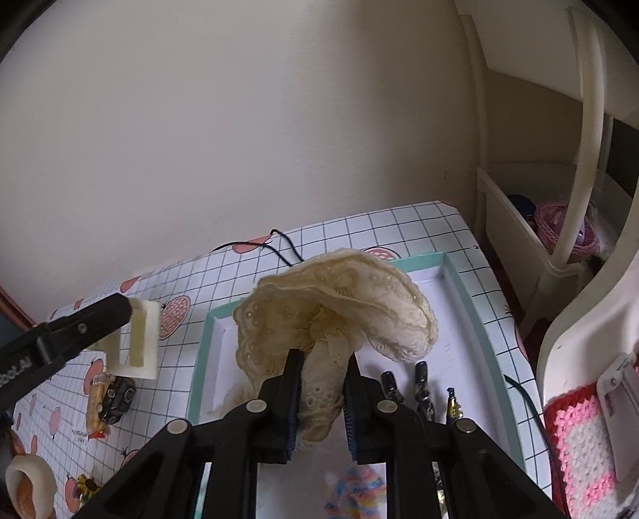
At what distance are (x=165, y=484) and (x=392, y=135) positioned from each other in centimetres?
38.7

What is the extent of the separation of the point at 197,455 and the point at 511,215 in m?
0.34

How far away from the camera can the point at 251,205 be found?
40.8 cm

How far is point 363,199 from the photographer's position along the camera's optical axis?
39.3 cm

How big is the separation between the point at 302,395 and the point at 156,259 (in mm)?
531

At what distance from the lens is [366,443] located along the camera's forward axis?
6.1 centimetres

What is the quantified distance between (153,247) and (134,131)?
0.25 metres

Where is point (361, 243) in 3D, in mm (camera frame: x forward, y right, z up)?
(289, 47, 19)

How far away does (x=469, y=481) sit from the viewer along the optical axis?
37mm

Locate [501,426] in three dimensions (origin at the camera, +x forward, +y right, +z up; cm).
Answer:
(10.8, 11.6, -10.0)

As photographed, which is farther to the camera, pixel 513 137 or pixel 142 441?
pixel 513 137

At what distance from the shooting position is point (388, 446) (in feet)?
0.19

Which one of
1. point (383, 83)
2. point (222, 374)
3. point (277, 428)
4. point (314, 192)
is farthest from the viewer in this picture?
point (314, 192)

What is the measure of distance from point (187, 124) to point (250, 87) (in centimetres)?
10.9

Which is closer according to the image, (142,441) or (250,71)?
(142,441)

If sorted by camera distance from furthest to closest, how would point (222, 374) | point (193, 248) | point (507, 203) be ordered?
point (193, 248) → point (507, 203) → point (222, 374)

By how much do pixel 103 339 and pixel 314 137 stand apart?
12.97 inches

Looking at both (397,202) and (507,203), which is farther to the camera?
(397,202)

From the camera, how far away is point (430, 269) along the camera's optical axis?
21.1cm

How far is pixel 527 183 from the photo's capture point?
30.5 cm

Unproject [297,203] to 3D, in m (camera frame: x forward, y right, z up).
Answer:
(0.403, -0.035, 0.088)

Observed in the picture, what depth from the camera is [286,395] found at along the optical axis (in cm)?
7.9

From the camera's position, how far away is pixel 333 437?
149 millimetres
